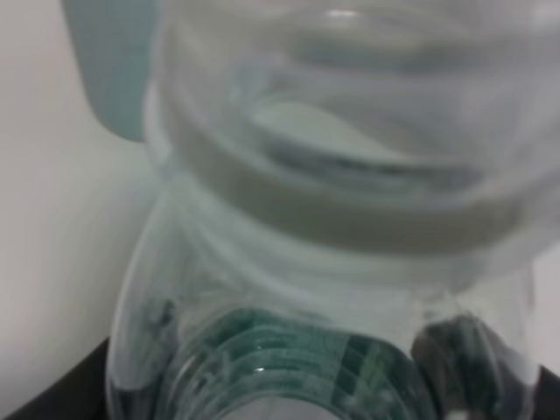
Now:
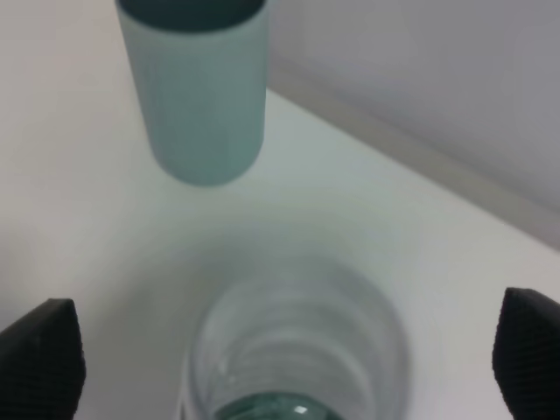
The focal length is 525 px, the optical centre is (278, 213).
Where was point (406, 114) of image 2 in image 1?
[363, 78]
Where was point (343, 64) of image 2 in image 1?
[297, 22]
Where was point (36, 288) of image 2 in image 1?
out of view
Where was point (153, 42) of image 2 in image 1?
out of view
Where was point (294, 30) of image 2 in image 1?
out of view
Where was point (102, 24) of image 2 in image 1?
out of view
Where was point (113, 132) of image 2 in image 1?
[39, 86]
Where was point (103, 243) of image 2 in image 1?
[22, 206]
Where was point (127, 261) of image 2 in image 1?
[49, 226]
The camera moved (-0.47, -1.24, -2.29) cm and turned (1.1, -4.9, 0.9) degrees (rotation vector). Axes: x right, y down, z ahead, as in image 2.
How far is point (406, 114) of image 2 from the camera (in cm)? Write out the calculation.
In image 1: (363, 78)
Lens distortion: small
With the camera's turn undone = (363, 78) rotated by (-1.1, 4.9, -0.9) degrees = (407, 85)
Shift in y = 85 − 114 = -29 px
Pixels from centre = 85 − 213 = -128 px
Depth = (focal length × move down − pixels from centre × move ahead) / shift = (525 × (-1.24) − (-128) × (-2.29)) / (-29) = (-651 − 293.12) / (-29) = -944.12 / (-29) = 32.6 cm
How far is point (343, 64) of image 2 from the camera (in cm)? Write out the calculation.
In image 1: (297, 22)
Lens distortion: small
With the camera's turn undone = (297, 22) rotated by (-1.1, 4.9, -0.9) degrees = (339, 32)
Shift in y = 32 − 64 = -32 px
Pixels from centre = 32 − 213 = -181 px
Depth = (focal length × move down − pixels from centre × move ahead) / shift = (525 × (-1.24) − (-181) × (-2.29)) / (-32) = (-651 − 414.49) / (-32) = -1065.49 / (-32) = 33.3 cm
